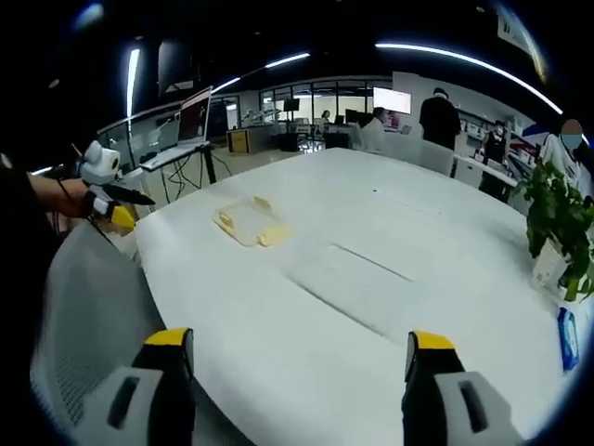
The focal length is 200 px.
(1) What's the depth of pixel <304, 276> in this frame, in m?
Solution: From where the picture was taken, pixel <304, 276> is about 0.288 m away.
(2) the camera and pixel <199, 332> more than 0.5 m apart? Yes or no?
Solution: No.
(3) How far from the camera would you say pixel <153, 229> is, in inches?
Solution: Pixel <153, 229> is at a depth of 16.8 in.
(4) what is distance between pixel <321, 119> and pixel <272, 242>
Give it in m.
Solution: Pixel <321, 119> and pixel <272, 242> sit about 5.588 m from each other.
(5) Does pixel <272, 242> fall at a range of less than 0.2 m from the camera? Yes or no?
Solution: No.
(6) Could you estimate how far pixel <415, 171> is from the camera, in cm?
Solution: Measured from the camera, pixel <415, 171> is 77.8 cm away.
